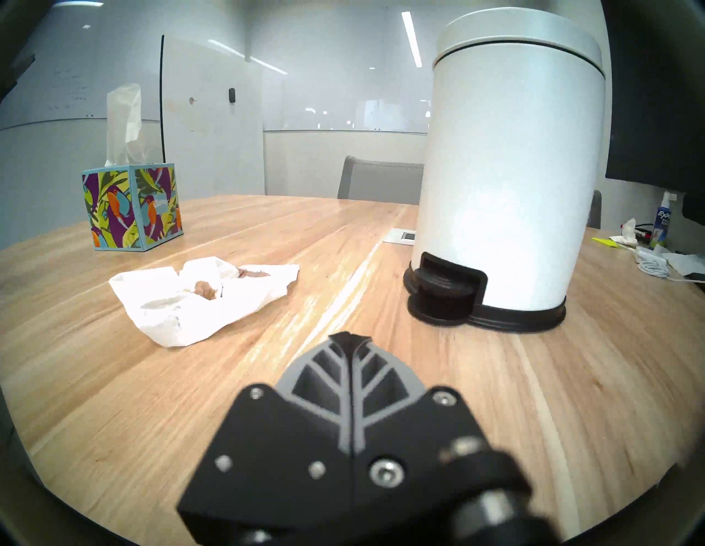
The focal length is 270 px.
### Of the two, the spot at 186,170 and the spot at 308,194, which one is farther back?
spot at 308,194

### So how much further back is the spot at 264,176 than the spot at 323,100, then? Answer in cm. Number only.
43

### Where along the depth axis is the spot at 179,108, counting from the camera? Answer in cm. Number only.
177

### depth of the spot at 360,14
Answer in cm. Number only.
224

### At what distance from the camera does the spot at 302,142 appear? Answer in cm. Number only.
285

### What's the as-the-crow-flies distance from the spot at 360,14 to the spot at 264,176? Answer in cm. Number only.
197

